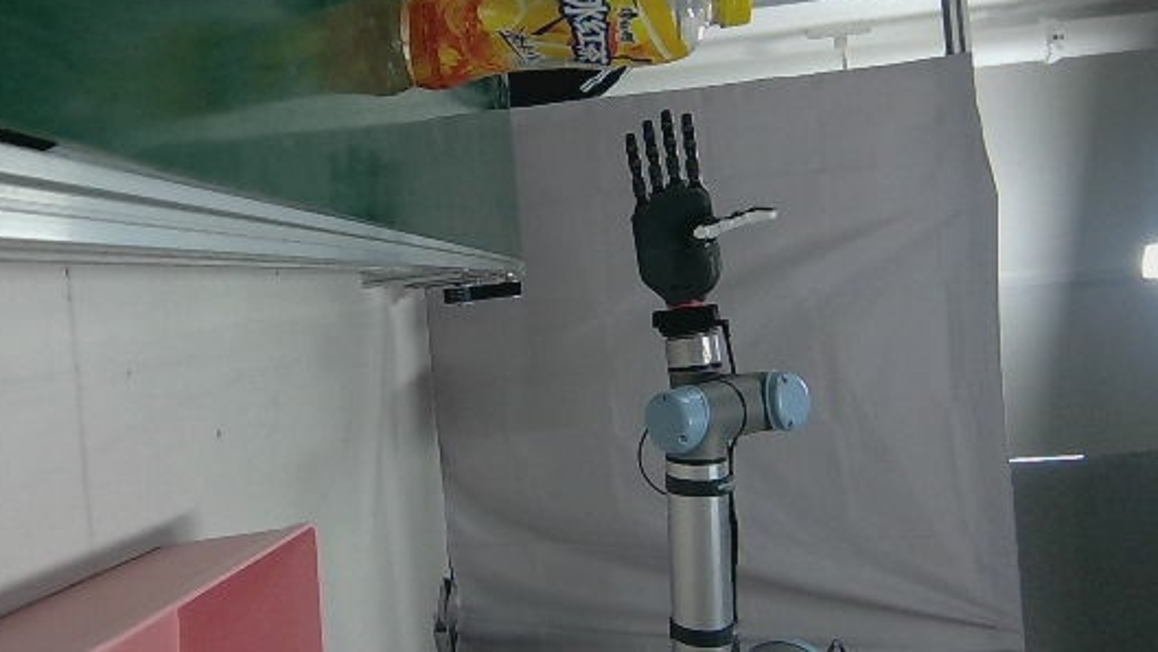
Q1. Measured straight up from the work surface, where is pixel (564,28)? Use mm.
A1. ~103 millimetres

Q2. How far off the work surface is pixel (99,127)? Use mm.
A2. ~0 millimetres

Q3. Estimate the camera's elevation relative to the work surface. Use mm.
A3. ~109 millimetres

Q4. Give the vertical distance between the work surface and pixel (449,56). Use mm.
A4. ~28 millimetres

